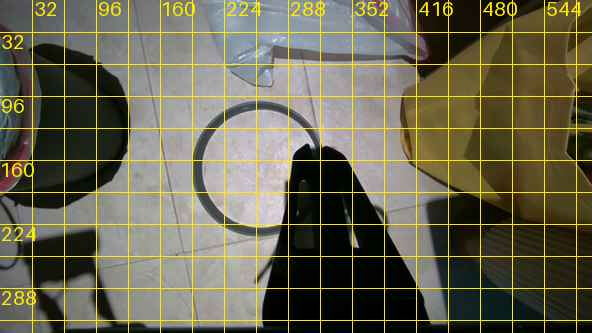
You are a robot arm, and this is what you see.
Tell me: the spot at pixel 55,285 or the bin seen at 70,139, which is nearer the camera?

bin seen at 70,139

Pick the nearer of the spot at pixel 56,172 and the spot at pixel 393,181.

spot at pixel 56,172

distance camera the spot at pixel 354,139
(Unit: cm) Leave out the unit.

58

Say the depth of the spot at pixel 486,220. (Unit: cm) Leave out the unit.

52

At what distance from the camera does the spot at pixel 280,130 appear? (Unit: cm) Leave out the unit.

58

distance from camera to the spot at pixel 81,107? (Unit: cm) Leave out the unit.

44

